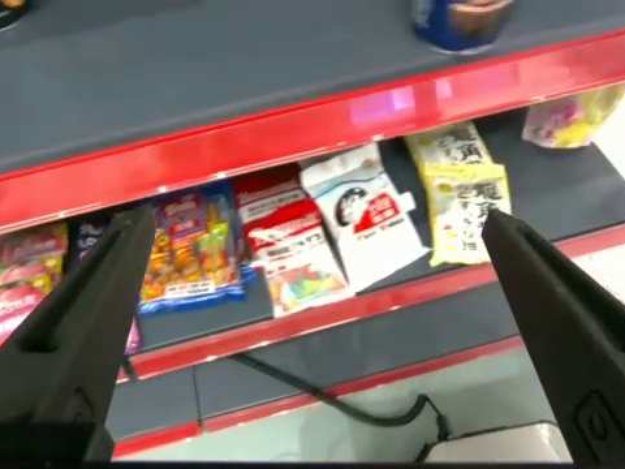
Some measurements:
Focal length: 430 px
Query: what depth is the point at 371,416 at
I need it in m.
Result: 1.019
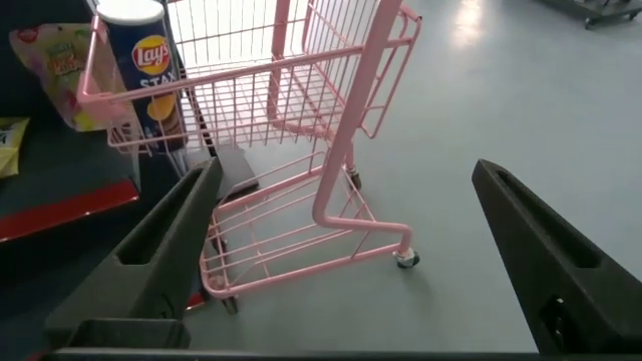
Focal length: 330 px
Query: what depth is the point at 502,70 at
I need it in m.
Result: 1.818
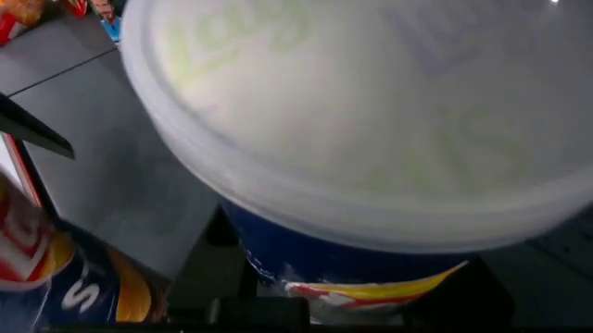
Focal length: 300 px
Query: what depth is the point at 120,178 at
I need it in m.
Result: 0.319
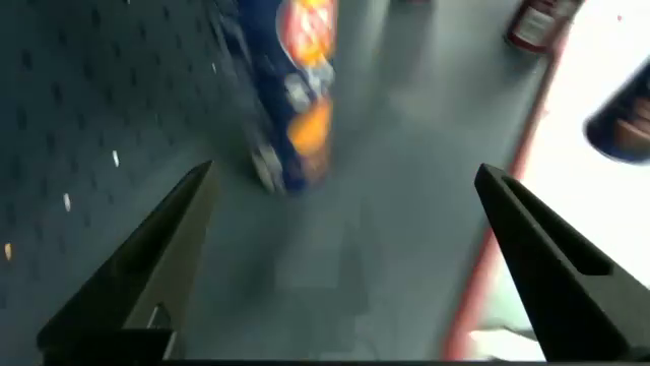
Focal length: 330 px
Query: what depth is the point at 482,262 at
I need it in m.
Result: 0.263
